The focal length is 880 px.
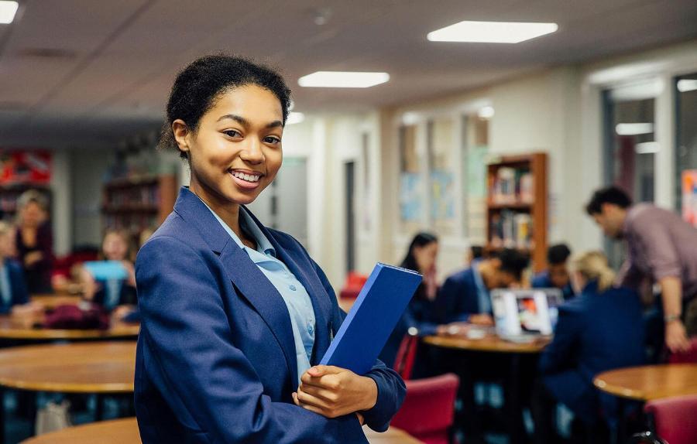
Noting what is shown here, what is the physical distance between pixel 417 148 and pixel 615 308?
22.6 ft

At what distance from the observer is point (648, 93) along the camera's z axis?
24.7 ft

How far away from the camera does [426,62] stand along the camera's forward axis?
7.94 m

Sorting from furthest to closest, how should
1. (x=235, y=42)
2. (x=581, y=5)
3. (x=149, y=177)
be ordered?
(x=149, y=177)
(x=235, y=42)
(x=581, y=5)

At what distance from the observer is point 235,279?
1.38 meters

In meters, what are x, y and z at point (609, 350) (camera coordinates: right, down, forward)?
(1.43, 0.71, 4.83)

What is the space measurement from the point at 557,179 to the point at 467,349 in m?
2.99

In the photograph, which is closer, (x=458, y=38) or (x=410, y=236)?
(x=458, y=38)

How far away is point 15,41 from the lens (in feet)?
22.3

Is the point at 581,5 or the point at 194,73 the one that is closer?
the point at 194,73

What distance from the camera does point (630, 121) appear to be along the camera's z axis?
7797 millimetres

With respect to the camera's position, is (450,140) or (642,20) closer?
(642,20)

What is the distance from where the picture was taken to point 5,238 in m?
7.16

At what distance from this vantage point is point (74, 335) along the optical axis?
5637 mm

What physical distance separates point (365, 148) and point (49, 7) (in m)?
7.54

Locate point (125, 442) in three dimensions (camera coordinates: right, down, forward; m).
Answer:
(-0.66, 0.65, 2.59)

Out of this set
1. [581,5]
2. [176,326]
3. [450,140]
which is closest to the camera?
[176,326]

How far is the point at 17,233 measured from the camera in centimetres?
883

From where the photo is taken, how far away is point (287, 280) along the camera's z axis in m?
1.52

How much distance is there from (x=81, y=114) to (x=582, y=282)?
326 inches

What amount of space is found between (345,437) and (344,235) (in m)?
12.0

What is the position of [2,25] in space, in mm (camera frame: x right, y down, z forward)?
(-2428, -1384, 6188)

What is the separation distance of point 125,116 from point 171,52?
5.48 meters
